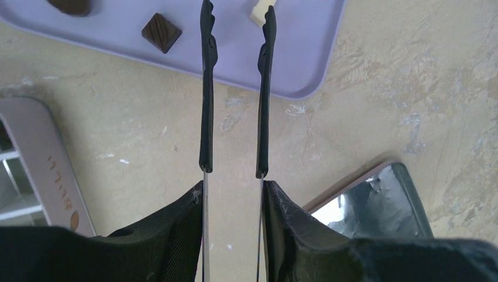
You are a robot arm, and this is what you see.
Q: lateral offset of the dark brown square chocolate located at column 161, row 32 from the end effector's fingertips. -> 74 mm left
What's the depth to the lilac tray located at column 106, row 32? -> 228 mm
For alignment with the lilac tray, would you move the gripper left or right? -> left
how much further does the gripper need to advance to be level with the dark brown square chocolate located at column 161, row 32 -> 144 mm
